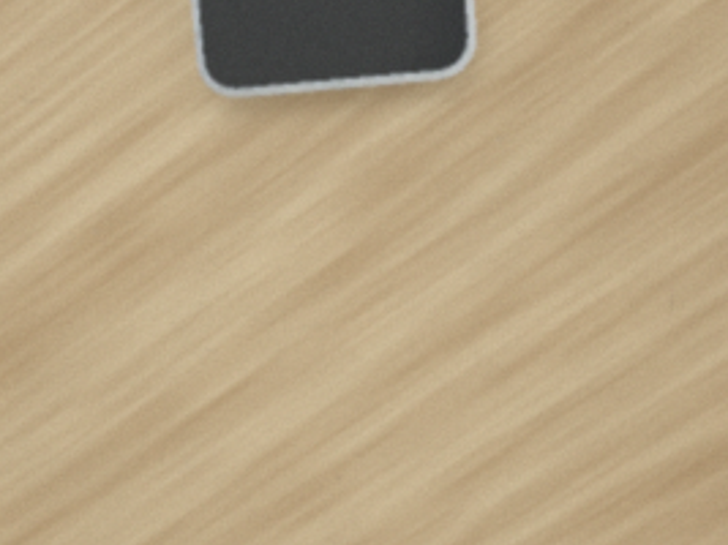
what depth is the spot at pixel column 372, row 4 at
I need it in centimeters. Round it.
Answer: 34cm
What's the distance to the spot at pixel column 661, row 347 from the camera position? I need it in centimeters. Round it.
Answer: 35cm
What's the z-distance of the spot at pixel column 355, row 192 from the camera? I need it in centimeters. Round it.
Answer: 35cm
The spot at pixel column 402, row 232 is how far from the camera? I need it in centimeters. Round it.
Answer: 35cm
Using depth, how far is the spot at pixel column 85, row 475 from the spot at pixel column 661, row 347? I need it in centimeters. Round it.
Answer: 16cm
